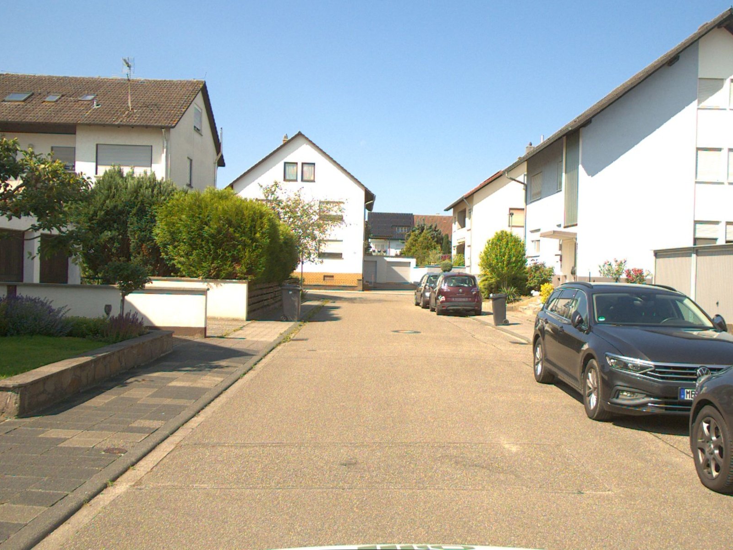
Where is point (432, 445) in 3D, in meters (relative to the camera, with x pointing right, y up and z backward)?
(0.59, -1.45, -6.61)

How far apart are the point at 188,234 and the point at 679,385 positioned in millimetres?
16756

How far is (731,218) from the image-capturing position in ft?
97.1

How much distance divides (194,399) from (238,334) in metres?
9.04

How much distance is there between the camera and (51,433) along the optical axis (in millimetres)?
6758

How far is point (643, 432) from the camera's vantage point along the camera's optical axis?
751 centimetres

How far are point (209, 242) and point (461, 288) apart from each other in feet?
35.5

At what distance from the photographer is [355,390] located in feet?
31.9

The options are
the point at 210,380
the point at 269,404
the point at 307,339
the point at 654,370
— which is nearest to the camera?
the point at 654,370

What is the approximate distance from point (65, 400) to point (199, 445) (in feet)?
8.20

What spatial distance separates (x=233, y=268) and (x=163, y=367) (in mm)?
10777

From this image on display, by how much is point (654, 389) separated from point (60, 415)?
6028 mm

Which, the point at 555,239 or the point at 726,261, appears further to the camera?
the point at 555,239

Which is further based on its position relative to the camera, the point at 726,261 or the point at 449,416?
the point at 726,261

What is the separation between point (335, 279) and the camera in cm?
5694

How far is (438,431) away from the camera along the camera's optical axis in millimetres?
7248

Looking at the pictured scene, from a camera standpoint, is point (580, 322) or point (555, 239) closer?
point (580, 322)

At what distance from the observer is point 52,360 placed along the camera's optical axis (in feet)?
31.3

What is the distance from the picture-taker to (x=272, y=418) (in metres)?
7.93

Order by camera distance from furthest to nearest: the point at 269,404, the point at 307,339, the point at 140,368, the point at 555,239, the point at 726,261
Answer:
the point at 555,239 > the point at 726,261 > the point at 307,339 > the point at 140,368 > the point at 269,404

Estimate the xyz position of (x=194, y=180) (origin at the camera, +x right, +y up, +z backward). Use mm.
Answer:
(-8705, 4538, -37581)

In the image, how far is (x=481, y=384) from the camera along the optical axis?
10378 millimetres

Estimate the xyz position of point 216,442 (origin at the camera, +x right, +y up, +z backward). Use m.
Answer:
(-1.36, -1.45, -6.77)
